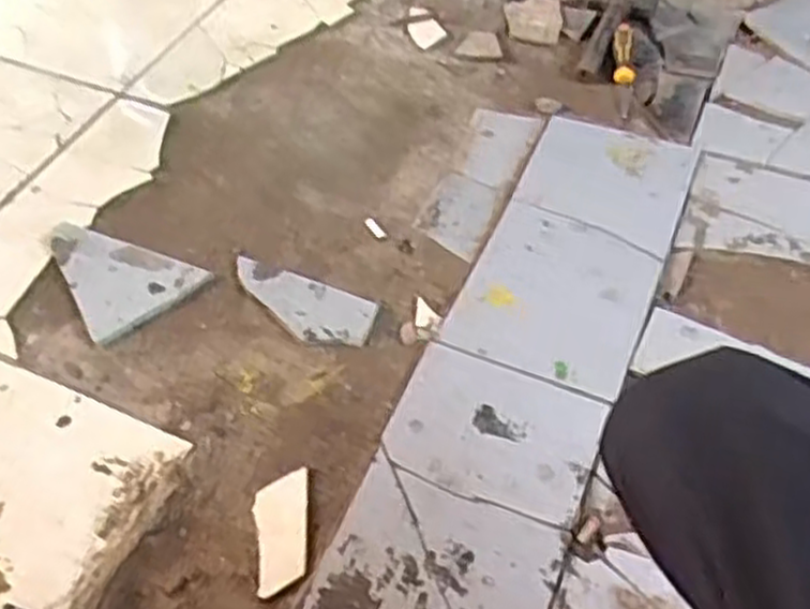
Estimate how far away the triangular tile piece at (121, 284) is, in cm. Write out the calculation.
Edges: (90, 338), (210, 272)
True size ≈ 15.4 cm
Apparent size = √((210 - 90)² + (338 - 272)²) = 137 px
Focal length ≈ 840 px
Depth = focal length × true size / apparent size = 840 × 15.4 / 137 = 94.4 cm
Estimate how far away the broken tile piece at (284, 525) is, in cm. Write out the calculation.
Edges: (280, 477), (279, 592)
True size ≈ 10.1 cm
Apparent size = √((280 - 279)² + (592 - 477)²) = 115 px
Depth = focal length × true size / apparent size = 840 × 10.1 / 115 = 73.8 cm
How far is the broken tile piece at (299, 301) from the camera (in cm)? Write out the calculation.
Edges: (237, 273), (374, 322)
True size ≈ 15.7 cm
Apparent size = √((374 - 237)² + (322 - 273)²) = 145 px
Depth = focal length × true size / apparent size = 840 × 15.7 / 145 = 91.0 cm
